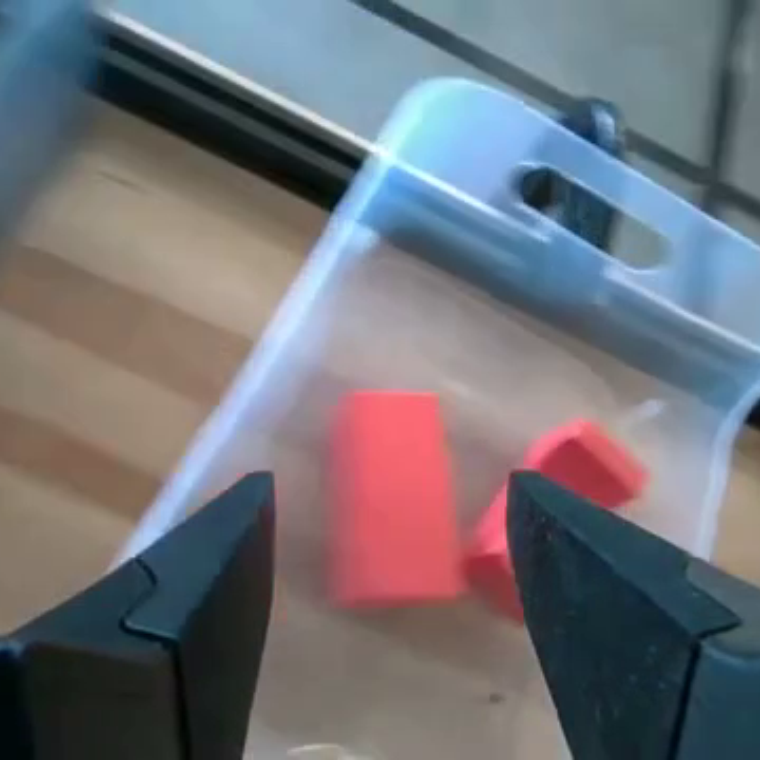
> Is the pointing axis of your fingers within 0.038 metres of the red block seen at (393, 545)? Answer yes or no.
no
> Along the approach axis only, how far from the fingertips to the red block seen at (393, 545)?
about 0.069 metres
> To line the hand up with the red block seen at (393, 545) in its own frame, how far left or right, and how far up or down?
right 0.006 metres / down 0.055 metres
